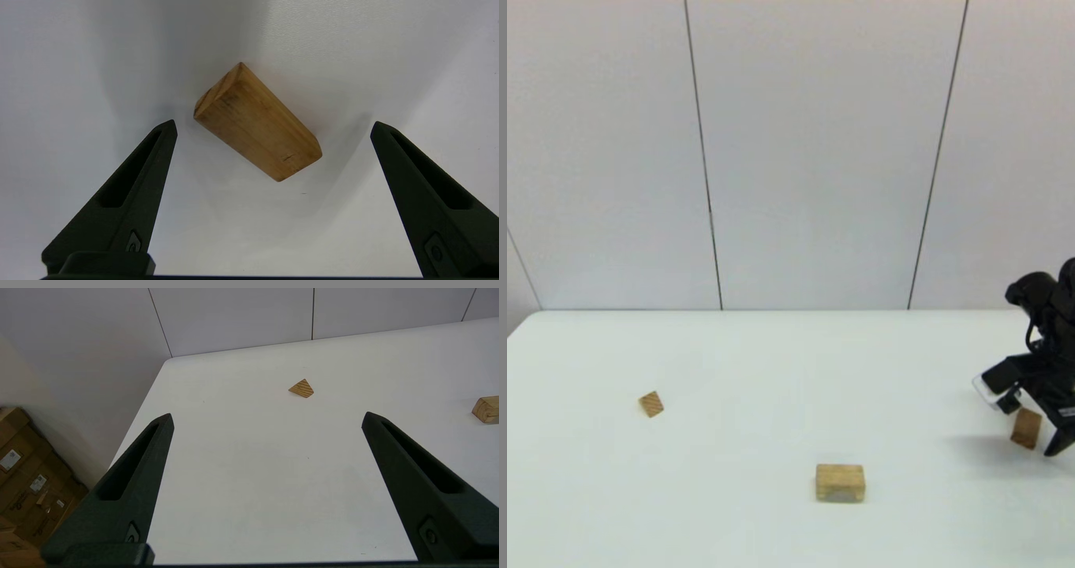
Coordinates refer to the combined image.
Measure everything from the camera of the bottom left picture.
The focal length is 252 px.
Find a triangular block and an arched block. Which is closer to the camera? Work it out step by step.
Triangular block: pixel (302, 388), depth ~ 51.6 cm
Arched block: pixel (487, 409), depth ~ 37.6 cm
Depths: 37.6 < 51.6
Answer: arched block
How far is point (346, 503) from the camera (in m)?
0.312
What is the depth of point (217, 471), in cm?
37.6
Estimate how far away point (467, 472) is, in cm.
32.4
